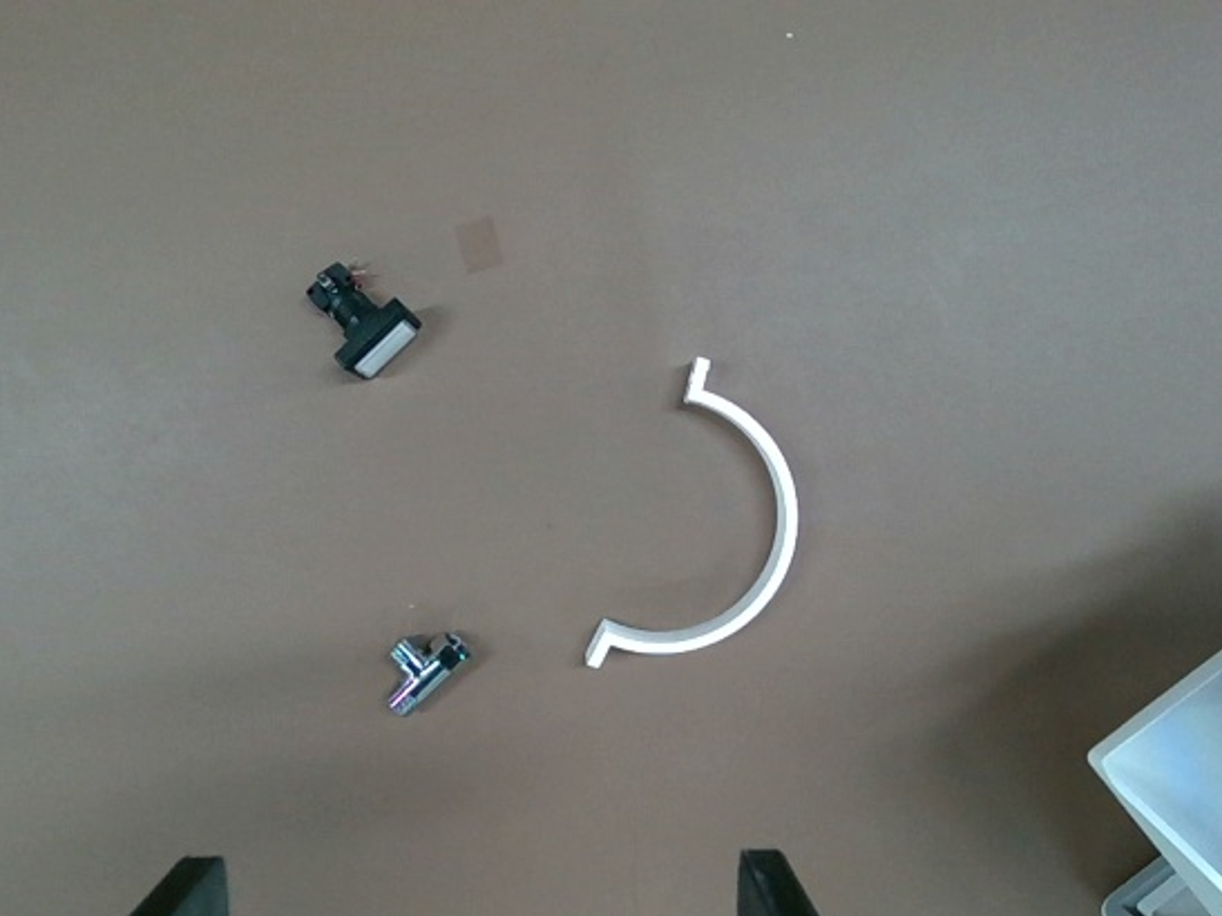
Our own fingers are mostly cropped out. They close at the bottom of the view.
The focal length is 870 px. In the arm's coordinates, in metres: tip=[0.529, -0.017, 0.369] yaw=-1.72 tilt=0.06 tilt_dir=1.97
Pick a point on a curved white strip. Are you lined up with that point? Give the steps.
Curved white strip: pixel (648, 642)
Spot straight below the gripper: (559, 574)
Gap right in the image ≈ 0.054 m
Gap up in the image ≈ -0.038 m
Image right, in the arm's axes = (cos(yaw), sin(yaw)) = (cos(-1.72), sin(-1.72)) = (-0.149, -0.989)
Image up, in the arm's axes = (-sin(yaw), cos(yaw)) = (0.989, -0.149)
Move = gap right · image right + gap up · image up = 0.054 · (-0.149, -0.989) + (-0.038) · (0.989, -0.149) = (-0.046, -0.048) m
Goal = tip + move = (0.529, -0.017) + (-0.046, -0.048) = (0.483, -0.065) m
Length of the move = √((-0.046)² + (-0.048)²) = 0.066 m
Lined up (within 0.02 m)? 0.066 ≥ 0.02, so no
